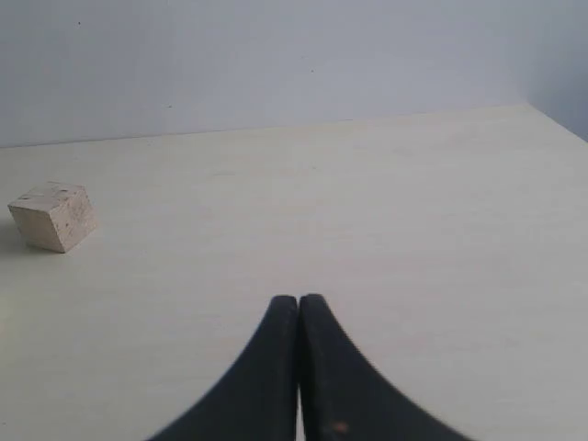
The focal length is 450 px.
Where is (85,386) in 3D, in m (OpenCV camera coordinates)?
(-0.143, 0.126, 0.316)

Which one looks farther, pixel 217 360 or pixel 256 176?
pixel 256 176

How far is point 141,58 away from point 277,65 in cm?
18.5

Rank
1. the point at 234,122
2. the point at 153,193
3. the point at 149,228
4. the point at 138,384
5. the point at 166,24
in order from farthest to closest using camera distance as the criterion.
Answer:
the point at 234,122
the point at 166,24
the point at 153,193
the point at 149,228
the point at 138,384

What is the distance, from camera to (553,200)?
0.49 metres

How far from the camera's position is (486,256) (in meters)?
0.42

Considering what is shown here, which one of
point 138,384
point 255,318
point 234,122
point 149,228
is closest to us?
point 138,384

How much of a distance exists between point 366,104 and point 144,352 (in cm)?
47.9

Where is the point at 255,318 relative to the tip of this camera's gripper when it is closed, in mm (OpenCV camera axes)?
(-31, 58, 243)

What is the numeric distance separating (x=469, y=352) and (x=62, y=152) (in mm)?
562

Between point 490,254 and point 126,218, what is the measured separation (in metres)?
0.37

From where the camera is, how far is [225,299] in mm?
382

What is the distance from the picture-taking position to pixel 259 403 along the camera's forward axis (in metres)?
0.07

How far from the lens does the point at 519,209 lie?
1.569 ft

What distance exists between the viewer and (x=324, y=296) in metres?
0.38

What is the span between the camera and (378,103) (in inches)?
26.73

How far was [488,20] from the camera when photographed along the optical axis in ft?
2.05

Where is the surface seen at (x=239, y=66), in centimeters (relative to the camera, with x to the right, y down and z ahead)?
(-7.5, -19.1, 63.4)

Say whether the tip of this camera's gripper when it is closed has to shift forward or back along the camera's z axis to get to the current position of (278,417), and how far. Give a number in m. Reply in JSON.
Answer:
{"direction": "back", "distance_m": 0.054}

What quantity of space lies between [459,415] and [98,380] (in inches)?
9.59

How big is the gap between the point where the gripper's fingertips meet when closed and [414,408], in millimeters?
53

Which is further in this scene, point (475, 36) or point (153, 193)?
point (475, 36)

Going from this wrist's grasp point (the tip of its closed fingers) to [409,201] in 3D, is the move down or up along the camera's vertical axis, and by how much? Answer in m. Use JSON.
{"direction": "up", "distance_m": 0.036}

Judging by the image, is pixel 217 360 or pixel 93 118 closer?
pixel 217 360

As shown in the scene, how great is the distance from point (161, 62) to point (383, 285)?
1.435ft

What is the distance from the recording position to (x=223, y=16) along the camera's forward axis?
0.60m

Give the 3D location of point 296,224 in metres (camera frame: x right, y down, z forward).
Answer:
(0.004, 0.022, 0.468)
